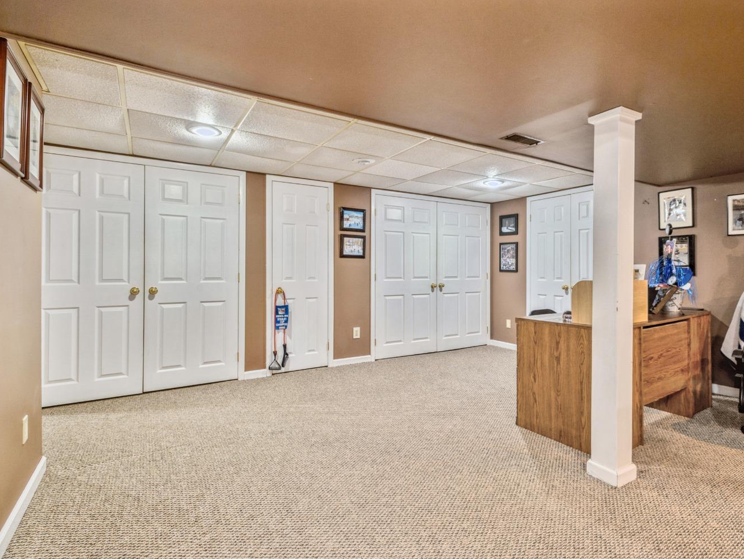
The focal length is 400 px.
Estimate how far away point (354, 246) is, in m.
4.625
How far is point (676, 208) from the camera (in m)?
3.825
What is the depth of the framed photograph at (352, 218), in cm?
455.6
